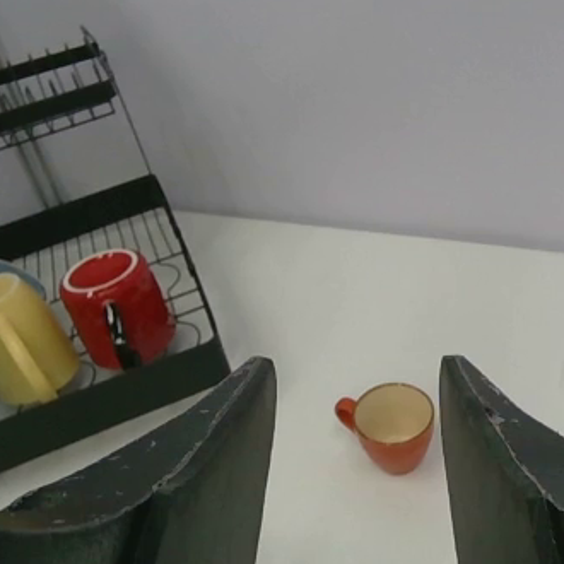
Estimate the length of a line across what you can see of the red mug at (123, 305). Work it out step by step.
Real size ≈ 8.1 cm
Endpoints: (78, 328), (159, 289)
Size in pixels = √((159 − 78)² + (328 − 289)²) = 90 px
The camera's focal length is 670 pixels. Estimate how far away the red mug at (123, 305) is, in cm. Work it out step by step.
Distance = focal length × real size ÷ size in pixels = 670 × 8.1 ÷ 90 = 60.3 cm
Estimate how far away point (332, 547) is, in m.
0.498
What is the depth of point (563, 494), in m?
0.076
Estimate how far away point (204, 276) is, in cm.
80.6
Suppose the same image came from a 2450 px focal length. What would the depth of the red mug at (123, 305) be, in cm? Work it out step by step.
Distance = focal length × real size ÷ size in pixels = 2450 × 8.1 ÷ 90 = 220.5 cm
